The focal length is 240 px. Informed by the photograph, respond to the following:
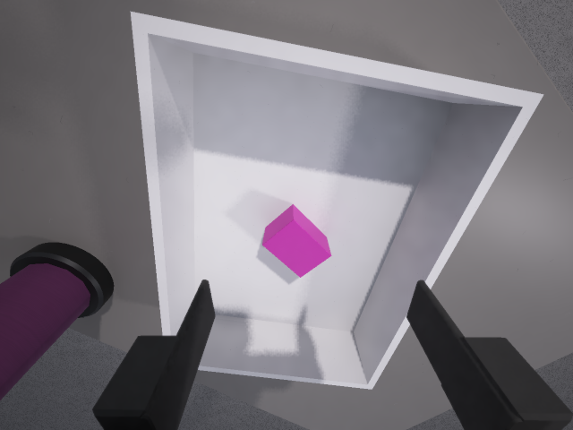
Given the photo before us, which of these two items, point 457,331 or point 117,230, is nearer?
point 457,331

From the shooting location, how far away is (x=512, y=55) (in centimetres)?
16.8

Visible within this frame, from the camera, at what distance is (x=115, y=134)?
196 mm

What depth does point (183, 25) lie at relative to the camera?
0.112 metres

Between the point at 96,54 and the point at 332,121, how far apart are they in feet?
0.580

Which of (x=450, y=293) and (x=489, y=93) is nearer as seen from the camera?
(x=489, y=93)

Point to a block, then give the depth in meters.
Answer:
(296, 241), 0.200 meters

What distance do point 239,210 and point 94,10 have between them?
0.168 m

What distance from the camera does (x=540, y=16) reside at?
77.6cm

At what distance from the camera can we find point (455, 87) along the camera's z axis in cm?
12.2

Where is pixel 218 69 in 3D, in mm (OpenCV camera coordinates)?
(-49, -104, 172)

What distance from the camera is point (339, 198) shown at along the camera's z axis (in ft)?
0.706

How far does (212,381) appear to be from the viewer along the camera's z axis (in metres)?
0.351

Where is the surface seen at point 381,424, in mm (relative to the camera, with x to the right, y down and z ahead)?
(159, 348, 400)

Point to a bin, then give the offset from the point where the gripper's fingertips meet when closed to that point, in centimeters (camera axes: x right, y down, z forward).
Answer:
(320, 162), offset (1.8, -8.2, 9.2)

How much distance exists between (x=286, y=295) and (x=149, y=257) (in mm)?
152

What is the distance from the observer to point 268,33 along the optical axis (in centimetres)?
16.4

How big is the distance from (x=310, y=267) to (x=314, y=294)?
0.231ft

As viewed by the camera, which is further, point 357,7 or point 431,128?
point 431,128
